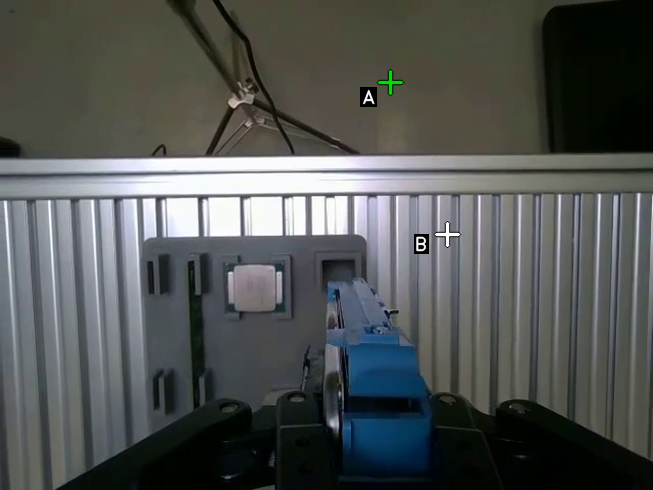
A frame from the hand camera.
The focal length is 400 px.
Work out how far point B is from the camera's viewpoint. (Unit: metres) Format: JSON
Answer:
{"estimate_m": 0.384}
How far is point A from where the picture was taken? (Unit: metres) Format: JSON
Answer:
{"estimate_m": 1.154}
